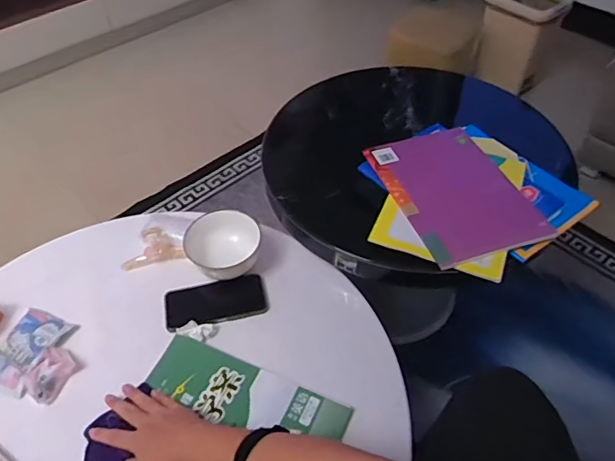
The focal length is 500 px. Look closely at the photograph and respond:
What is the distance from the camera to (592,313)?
1.296m

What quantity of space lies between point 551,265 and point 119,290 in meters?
1.143

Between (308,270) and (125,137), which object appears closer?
(308,270)

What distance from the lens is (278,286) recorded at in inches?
33.39

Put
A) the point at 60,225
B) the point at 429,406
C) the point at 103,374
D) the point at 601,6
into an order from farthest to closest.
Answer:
the point at 601,6 → the point at 60,225 → the point at 429,406 → the point at 103,374

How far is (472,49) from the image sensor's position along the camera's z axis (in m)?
2.112

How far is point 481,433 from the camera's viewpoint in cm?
66.9

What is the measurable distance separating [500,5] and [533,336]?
1.242 metres

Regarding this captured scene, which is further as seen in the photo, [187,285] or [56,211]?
[56,211]

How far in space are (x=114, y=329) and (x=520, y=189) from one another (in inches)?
29.02

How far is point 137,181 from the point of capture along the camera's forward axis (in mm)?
1641

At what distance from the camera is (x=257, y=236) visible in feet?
2.860

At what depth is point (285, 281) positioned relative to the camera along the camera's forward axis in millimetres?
851

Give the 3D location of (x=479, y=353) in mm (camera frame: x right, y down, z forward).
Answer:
(443, 318, 1295)

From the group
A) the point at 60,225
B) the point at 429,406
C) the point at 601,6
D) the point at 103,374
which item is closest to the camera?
the point at 103,374

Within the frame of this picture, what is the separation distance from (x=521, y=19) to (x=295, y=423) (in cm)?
166.7

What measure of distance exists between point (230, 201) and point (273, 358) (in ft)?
2.844

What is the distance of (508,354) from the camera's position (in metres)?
1.264

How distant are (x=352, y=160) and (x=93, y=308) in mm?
530

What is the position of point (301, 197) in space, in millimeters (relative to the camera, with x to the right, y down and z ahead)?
(-10, -59, 899)

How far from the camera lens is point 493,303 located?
50.87 inches

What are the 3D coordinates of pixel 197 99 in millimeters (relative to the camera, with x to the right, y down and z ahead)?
(-362, -433, 1660)

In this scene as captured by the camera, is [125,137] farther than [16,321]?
Yes
